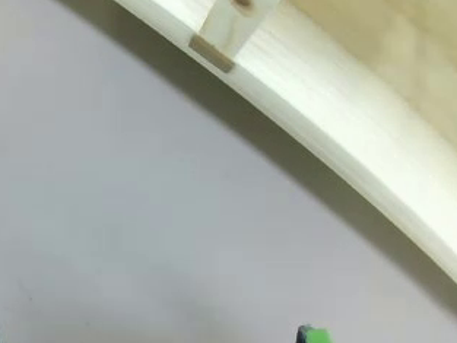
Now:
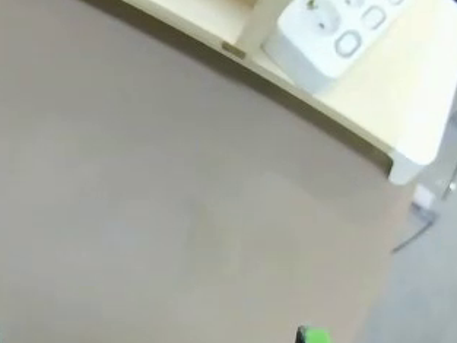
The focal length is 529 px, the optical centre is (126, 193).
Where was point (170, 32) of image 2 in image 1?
[380, 227]
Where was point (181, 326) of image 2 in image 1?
out of view
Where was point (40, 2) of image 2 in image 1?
[174, 134]
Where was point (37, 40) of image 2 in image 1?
[164, 214]
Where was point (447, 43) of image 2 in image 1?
out of view
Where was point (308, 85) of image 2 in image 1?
out of view
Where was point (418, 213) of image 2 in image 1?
hidden
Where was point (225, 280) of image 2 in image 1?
out of view
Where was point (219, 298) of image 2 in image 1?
out of view
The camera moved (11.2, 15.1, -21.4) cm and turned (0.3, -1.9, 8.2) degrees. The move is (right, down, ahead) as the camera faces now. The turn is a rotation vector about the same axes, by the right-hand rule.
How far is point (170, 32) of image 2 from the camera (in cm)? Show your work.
In image 1: (380, 227)
Lens distortion: too large to triangulate
Depth ≈ 48.3 cm
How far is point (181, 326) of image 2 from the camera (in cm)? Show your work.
In image 1: out of view, so can't triangulate
Depth ≈ 43.7 cm
